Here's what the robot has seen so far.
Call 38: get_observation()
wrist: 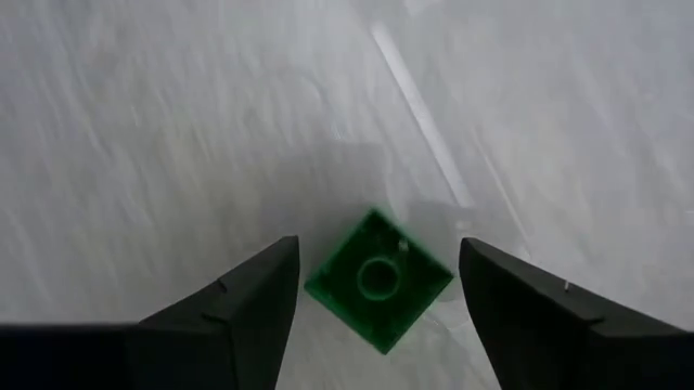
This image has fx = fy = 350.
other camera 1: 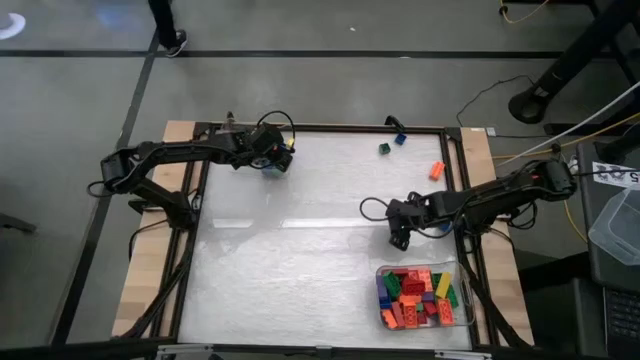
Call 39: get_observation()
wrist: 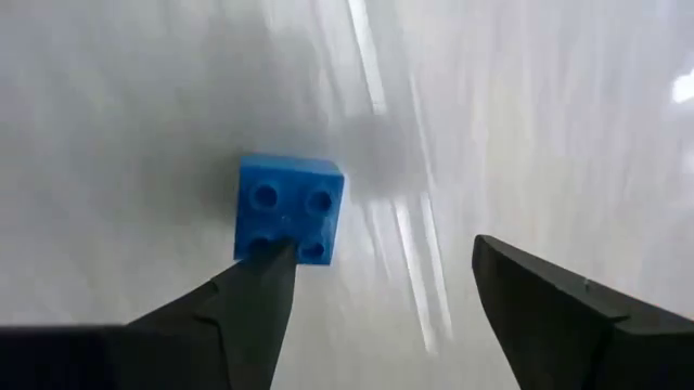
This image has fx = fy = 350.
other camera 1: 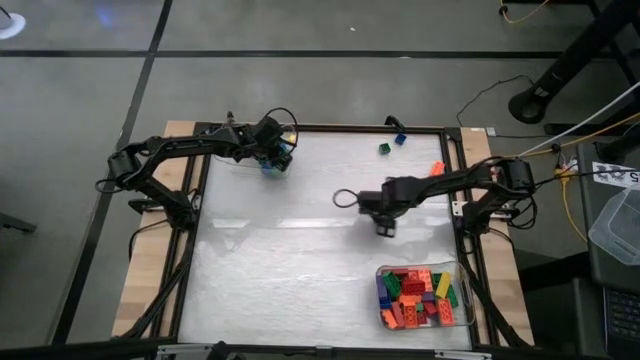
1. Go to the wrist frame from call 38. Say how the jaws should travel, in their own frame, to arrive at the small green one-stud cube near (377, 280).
Estimate: 0.001 m to the left, 0.008 m down and 0.000 m back.
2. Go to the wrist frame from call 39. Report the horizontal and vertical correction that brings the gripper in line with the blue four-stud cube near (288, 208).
Shift 0.028 m to the left and 0.014 m up.
